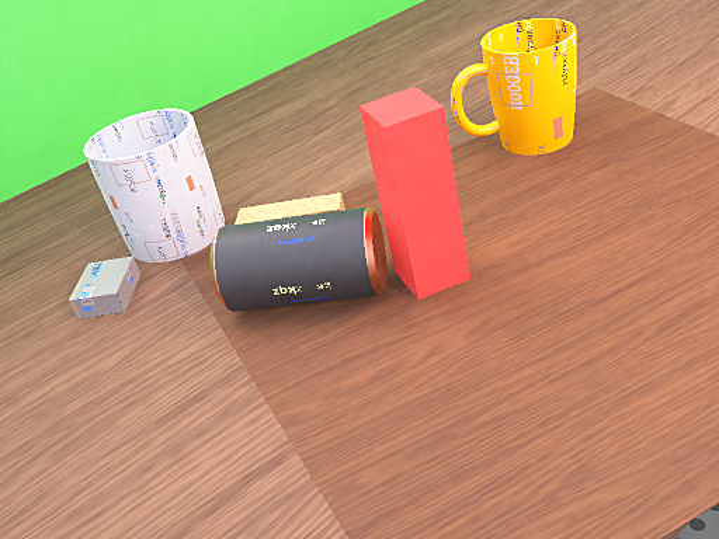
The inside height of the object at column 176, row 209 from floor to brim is 4 inches.
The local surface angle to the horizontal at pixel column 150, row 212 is 89 degrees.
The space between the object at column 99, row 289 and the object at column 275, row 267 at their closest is 4 inches.
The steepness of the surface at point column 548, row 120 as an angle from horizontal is 84 degrees.
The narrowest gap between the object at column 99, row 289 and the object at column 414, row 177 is 9 inches.
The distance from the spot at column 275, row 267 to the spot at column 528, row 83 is 11 inches.
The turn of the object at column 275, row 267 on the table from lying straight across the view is 5 degrees.
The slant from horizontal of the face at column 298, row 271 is 71 degrees.
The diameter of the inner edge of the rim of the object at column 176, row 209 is 4 inches.
